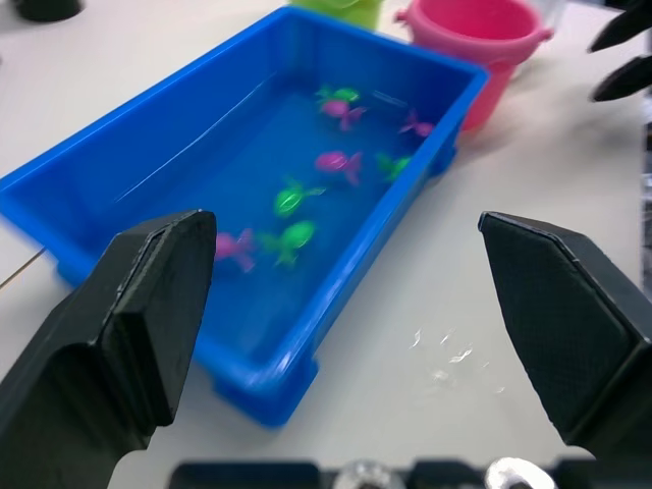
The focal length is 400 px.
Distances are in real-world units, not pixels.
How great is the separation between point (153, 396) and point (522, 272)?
0.07 m

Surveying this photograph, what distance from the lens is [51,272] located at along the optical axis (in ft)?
0.86

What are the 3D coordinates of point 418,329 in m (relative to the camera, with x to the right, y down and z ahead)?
(0.062, 0.063, 0.264)

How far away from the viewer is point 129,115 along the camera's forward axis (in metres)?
0.26

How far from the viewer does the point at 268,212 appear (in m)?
0.30

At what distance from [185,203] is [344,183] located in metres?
0.12

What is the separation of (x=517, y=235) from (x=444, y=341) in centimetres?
19.3

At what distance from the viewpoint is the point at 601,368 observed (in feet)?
0.20

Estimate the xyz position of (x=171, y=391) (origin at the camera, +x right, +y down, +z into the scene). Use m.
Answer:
(-0.026, 0.027, 0.069)

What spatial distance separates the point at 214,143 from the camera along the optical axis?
32.9 centimetres

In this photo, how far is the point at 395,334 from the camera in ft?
0.85

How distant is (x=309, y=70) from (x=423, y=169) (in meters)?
0.19

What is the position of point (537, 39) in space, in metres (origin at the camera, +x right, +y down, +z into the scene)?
(0.180, -0.163, 0.339)

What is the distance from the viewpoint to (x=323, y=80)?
0.39 m

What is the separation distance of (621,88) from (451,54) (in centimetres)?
15.8

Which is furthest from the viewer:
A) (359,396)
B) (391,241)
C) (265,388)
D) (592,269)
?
(391,241)

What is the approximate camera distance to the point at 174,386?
0.07 metres

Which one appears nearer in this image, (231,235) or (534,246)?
(534,246)

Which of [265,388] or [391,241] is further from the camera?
[391,241]

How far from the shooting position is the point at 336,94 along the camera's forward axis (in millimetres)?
391

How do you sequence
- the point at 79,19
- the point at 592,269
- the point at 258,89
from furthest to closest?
1. the point at 79,19
2. the point at 258,89
3. the point at 592,269

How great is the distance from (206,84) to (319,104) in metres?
0.12

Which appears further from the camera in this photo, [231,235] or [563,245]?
[231,235]
